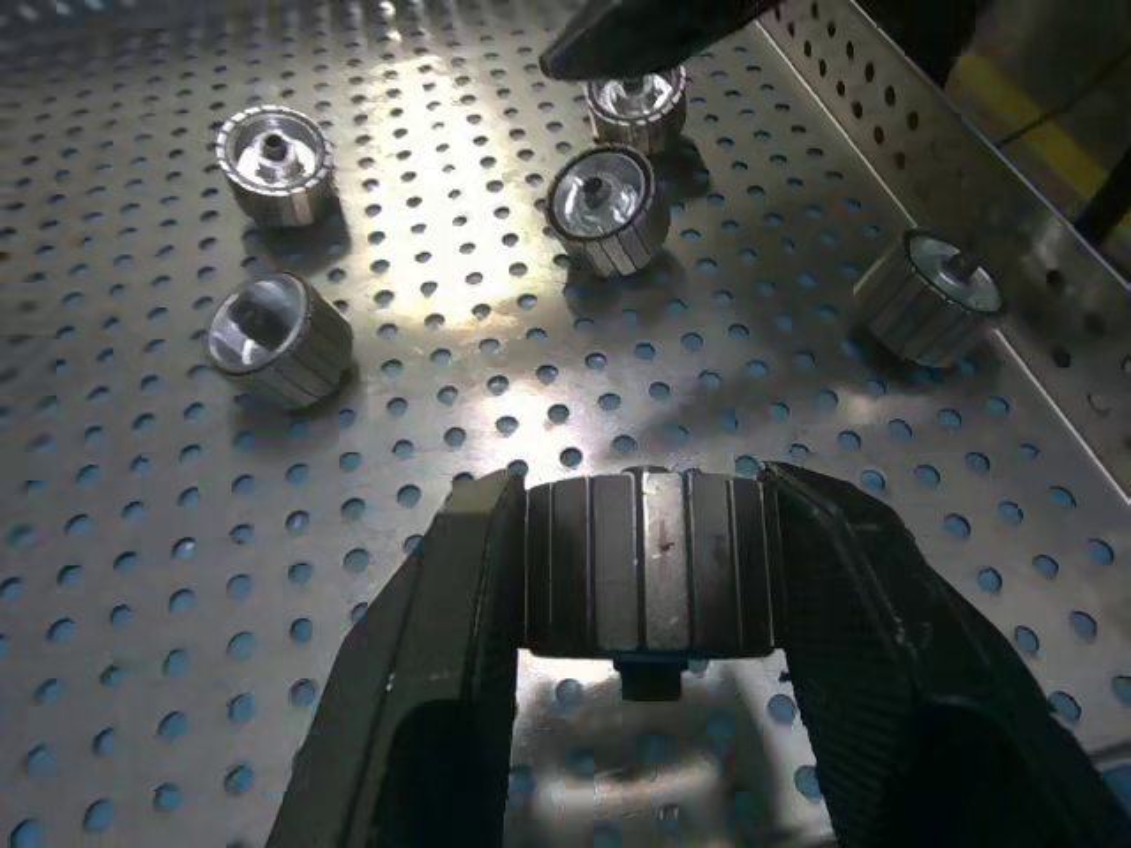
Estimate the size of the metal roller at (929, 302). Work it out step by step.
Physical size: about 3.4 cm
Edge pixels: (883, 256), (972, 345)
Apparent size = sqrt((972 - 883)^2 + (345 - 256)^2) = 126 px
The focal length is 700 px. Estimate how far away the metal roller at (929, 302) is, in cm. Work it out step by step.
Depth = focal length * physical size / apparent size = 700 * 3.4 / 126 = 18.9 cm
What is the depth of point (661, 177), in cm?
25.6
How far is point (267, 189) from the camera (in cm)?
23.9
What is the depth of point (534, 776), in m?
0.154
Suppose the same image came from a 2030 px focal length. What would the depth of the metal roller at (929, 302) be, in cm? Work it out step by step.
Depth = focal length * physical size / apparent size = 2030 * 3.4 / 126 = 54.8 cm
